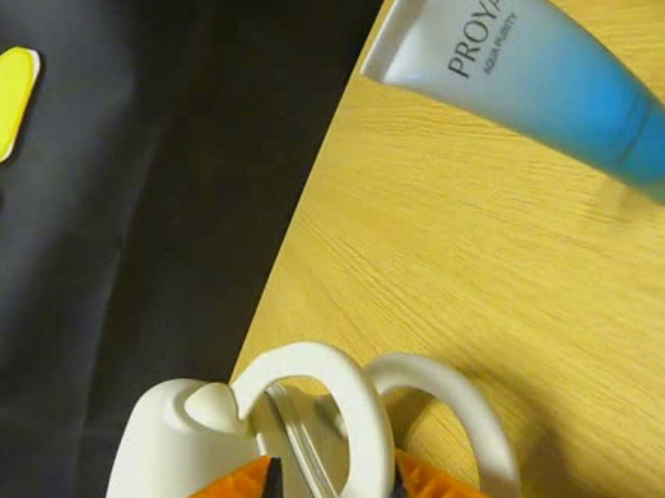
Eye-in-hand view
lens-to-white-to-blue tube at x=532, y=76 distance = 10.4 centimetres
